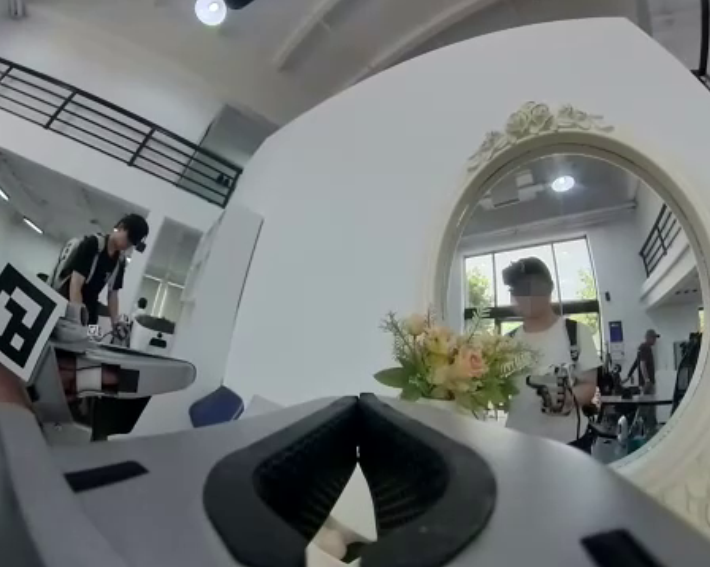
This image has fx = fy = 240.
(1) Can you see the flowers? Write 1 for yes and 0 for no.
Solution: 1
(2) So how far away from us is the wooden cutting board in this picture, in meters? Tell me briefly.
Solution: I don't see a wooden cutting board.
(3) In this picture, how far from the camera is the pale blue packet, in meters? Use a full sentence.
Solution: I don't see the pale blue packet anywhere in the frame.
